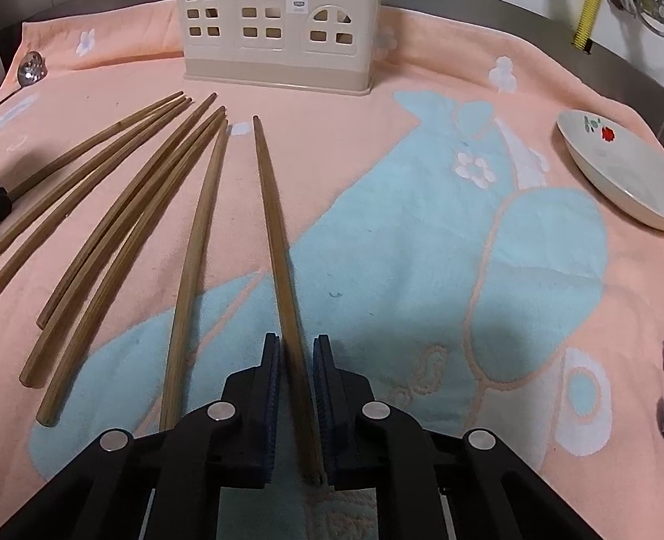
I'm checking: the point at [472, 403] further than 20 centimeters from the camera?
No.
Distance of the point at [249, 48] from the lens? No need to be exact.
It's roughly 26 centimeters from the lens.
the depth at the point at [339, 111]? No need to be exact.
26 centimeters.
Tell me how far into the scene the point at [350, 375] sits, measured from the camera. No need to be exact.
Estimated at 10 centimeters.
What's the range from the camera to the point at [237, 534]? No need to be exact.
That's 8 centimeters.
